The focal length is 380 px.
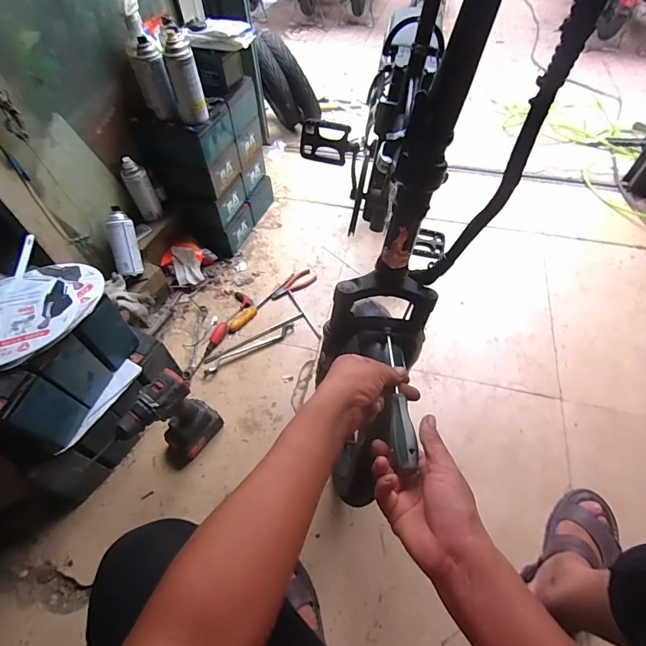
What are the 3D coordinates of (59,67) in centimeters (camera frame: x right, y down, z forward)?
(-52.8, -51.2, 76.8)

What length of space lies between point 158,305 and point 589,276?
4.049 feet

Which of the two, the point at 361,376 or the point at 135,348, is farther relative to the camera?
the point at 135,348

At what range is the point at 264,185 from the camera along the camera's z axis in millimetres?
1287

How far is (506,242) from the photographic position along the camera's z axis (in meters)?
1.21

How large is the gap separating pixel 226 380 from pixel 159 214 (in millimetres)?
498

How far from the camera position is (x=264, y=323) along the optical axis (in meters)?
1.05

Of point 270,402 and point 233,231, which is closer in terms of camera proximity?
point 270,402

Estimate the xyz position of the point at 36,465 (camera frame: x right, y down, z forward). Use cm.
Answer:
(-51.7, 25.6, 69.1)

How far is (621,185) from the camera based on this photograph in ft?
4.50

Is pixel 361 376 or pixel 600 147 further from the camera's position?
pixel 600 147

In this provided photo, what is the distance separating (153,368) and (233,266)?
1.496ft

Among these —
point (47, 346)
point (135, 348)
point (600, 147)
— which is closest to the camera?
point (47, 346)

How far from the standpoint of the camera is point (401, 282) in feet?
1.81

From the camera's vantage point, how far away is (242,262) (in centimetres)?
118.6

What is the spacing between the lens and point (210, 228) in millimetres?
1173

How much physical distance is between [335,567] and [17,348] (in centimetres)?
67.0

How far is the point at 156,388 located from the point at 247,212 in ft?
2.38

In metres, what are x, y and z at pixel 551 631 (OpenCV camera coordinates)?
(0.178, 0.241, 0.299)

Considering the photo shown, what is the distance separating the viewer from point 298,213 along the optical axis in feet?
4.32

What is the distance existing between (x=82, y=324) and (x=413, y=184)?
0.59m

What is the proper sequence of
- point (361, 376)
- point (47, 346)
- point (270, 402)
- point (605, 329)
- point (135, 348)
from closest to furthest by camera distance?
point (361, 376) → point (47, 346) → point (135, 348) → point (270, 402) → point (605, 329)

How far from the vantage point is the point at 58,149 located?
32.40 inches
